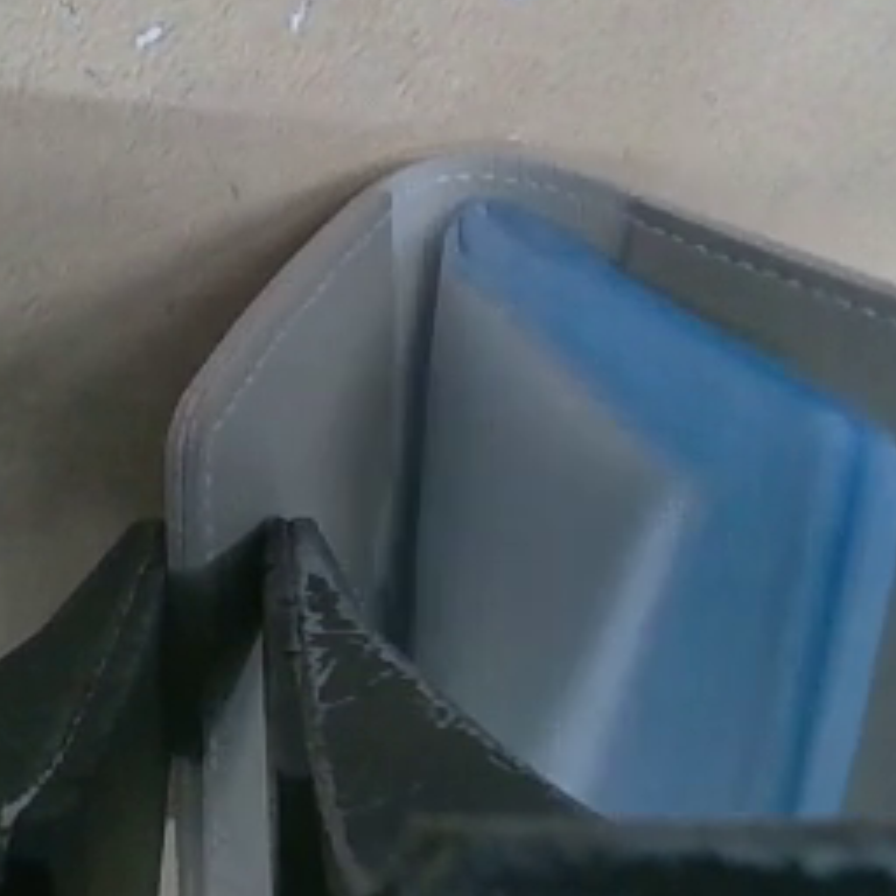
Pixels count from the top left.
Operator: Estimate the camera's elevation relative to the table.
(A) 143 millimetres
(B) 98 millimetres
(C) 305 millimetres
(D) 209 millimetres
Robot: (A)
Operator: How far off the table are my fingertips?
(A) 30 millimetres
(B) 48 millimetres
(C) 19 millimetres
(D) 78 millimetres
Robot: (A)
